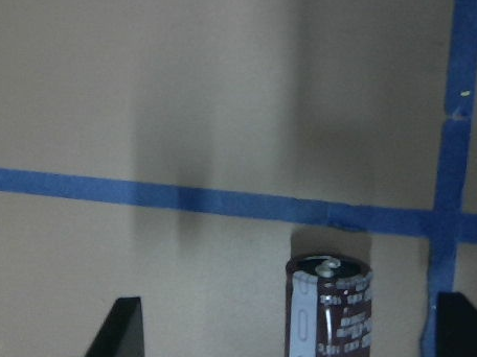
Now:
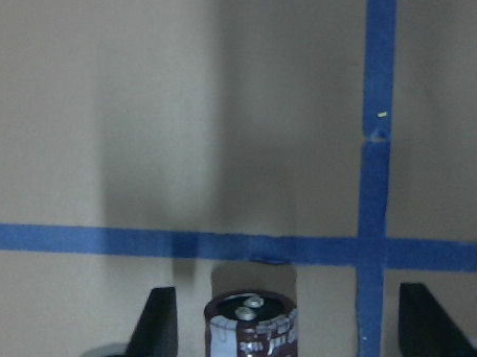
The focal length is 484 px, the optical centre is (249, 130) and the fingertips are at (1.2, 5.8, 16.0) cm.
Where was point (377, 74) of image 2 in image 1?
[462, 54]
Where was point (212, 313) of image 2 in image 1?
[294, 269]
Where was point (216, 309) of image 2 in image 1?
[296, 266]
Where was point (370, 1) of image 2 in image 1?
out of view
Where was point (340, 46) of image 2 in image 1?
[426, 26]
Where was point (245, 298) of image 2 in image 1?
[322, 259]
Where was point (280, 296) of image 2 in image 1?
[356, 260]
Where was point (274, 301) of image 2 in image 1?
[350, 264]
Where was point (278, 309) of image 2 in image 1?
[355, 270]
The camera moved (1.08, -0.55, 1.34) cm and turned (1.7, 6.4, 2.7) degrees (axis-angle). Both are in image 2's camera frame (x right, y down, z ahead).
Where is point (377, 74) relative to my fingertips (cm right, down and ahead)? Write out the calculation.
Match in image 1: (462, 54)
Lens distortion: small
Corrected for the turn = (462, 54) rotated by (-1.7, -6.4, -2.7) degrees = (396, 63)
Shift in x = 396 - 377 = 19 px
Pixels from centre = 396 - 249 = 147 px
Depth = (focal length * move right - pixels from centre * move ahead) / shift = (484 * 1.08 - 147 * 1.34) / 19 = (522.72 - 196.98) / 19 = 325.74 / 19 = 17.1 cm
Right of the camera = (x - centre x) * depth / focal length = (377 - 249) * 17.1 / 484 = 4.5 cm
Down from the camera = (y - centre y) * depth / focal length = (74 - 130) * 17.1 / 484 = -2.0 cm
From the fingertips = (right, down, depth) - fingertips = (4.5, -2.0, 17.1) - (1.2, 5.8, 16.0) = (3.3, -7.8, 1.1) cm
Between the fingers? no
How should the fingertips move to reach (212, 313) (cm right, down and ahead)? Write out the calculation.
Match in image 1: (294, 269)
Lens distortion: small
Corrected for the turn = (294, 269) rotated by (-1.7, -6.4, -2.7) degrees = (247, 283)
Shift in x = 247 - 212 = 35 px
Pixels from centre = 247 - 249 = -2 px
Depth = (focal length * move right - pixels from centre * move ahead) / shift = (484 * 1.08 - (-2) * 1.34) / 35 = (522.72 - (-2.68)) / 35 = 525.4 / 35 = 15.0 cm
Right of the camera = (x - centre x) * depth / focal length = (212 - 249) * 15.0 / 484 = -1.1 cm
Down from the camera = (y - centre y) * depth / focal length = (313 - 130) * 15.0 / 484 = 5.7 cm
From the fingertips = (right, down, depth) - fingertips = (-1.1, 5.7, 15.0) - (1.2, 5.8, 16.0) = (-2.3, -0.1, -1.0) cm
Between the fingers? maybe
